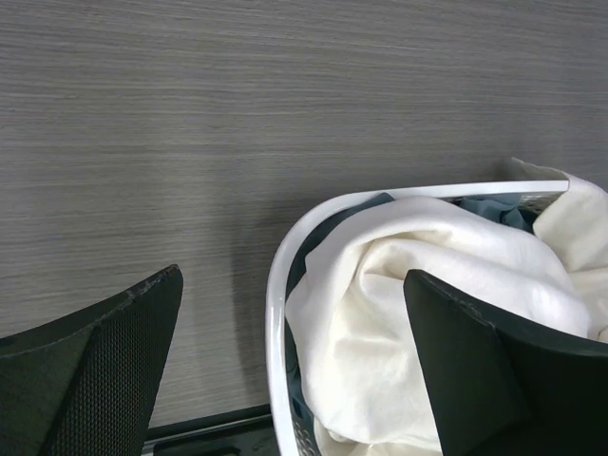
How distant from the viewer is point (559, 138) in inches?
17.21

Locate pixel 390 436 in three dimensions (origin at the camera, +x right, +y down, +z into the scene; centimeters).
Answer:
(5.7, 13.8, 24.7)

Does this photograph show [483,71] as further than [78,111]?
Yes

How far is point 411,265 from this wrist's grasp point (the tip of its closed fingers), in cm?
10.1

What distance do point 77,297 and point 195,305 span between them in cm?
8.8

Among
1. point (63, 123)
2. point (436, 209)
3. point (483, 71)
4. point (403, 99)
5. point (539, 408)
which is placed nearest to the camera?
point (539, 408)

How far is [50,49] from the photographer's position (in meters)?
0.275

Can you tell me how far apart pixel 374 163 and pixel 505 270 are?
161 millimetres

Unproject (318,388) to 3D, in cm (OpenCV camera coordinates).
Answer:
(0.9, 9.9, 23.2)

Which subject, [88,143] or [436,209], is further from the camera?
[88,143]

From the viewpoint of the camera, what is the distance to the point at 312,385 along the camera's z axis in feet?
0.756

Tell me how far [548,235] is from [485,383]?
1.127ft

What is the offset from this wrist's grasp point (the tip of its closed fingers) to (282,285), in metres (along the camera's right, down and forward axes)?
(-0.011, 0.018, 0.098)

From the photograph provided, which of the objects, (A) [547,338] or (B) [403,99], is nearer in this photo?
(A) [547,338]

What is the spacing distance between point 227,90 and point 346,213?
15.4cm

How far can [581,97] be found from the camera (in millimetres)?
447

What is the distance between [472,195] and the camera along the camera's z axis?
0.964 ft

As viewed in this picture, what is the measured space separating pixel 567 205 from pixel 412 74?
0.629 feet

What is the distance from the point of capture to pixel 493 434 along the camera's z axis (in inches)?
3.31

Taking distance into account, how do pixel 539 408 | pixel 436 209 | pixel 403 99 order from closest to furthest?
1. pixel 539 408
2. pixel 436 209
3. pixel 403 99

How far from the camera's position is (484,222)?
0.254 metres

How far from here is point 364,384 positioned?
0.786ft

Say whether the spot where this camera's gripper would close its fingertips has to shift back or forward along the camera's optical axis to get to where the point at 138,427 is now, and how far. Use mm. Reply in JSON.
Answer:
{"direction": "back", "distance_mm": 43}

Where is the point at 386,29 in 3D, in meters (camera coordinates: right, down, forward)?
(0.079, -0.196, 0.362)

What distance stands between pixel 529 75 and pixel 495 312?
43.2 centimetres

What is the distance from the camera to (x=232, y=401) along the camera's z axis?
323mm

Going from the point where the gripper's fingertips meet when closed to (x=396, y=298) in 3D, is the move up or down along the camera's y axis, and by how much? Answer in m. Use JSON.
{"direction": "down", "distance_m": 0.023}
